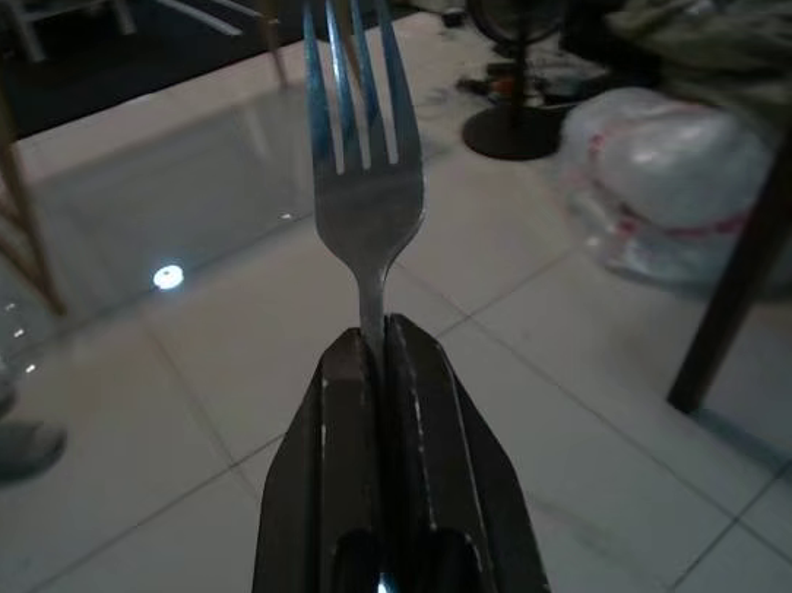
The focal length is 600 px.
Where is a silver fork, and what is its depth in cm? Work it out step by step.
Position in the image: (368, 206)
Edge pixels: (315, 187), (423, 180)
Apparent size = √((423 − 315)² + (187 − 180)²) = 108 px
True size ≈ 2.3 cm
Depth = focal length × true size ÷ apparent size = 600 × 2.3 ÷ 108 = 12.8 cm
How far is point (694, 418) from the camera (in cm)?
94.6
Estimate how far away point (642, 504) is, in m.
0.861
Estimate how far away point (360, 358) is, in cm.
9.0
